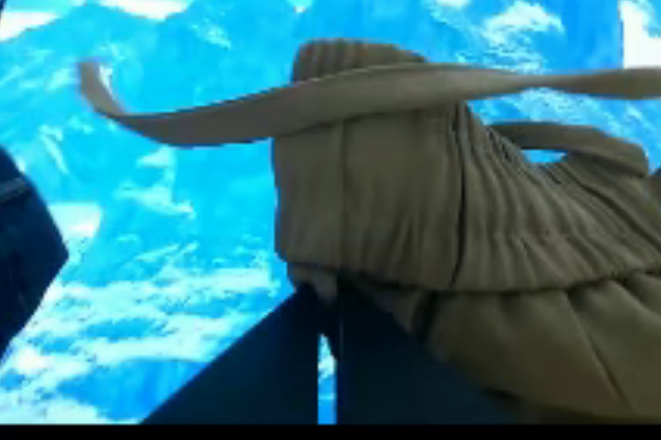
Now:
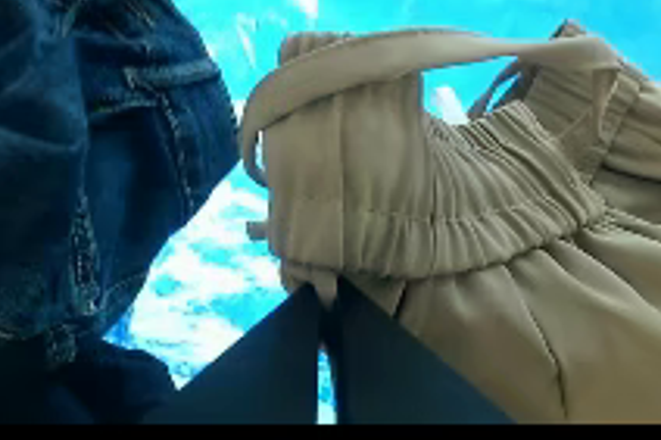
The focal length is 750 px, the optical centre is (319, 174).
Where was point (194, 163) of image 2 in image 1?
[23, 272]
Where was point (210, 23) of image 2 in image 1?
[17, 138]
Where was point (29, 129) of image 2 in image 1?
out of view
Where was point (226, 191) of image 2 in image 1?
[58, 287]
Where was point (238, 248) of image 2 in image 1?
[76, 335]
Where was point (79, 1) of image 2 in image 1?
out of view
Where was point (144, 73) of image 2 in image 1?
out of view
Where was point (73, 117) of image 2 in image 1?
out of view
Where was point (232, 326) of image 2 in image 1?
[81, 407]
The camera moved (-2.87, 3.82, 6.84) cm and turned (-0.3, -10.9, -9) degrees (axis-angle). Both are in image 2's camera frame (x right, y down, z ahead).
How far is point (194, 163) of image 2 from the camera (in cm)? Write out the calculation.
In image 1: (23, 272)
Lens distortion: small
With the camera's turn undone = (23, 272) rotated by (0.3, 10.9, 9) degrees = (167, 229)
Shift in y = 229 - 163 = 66 px
Pixels from centre = 229 - 174 = 55 px
Depth = (focal length * move down - pixels from centre * move ahead) / shift = (750 * 3.82 - 55 * 6.84) / 66 = (2865 - 376.2) / 66 = 2488.8 / 66 = 37.7 cm
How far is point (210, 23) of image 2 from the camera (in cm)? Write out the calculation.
In image 1: (17, 138)
Lens distortion: small
With the camera's turn undone = (17, 138) rotated by (0.3, 10.9, 9) degrees = (181, 103)
Shift in y = 103 - 23 = 80 px
Pixels from centre = 103 - 174 = -71 px
Depth = (focal length * move down - pixels from centre * move ahead) / shift = (750 * 3.82 - (-71) * 6.84) / 80 = (2865 - (-485.64)) / 80 = 3350.64 / 80 = 41.9 cm
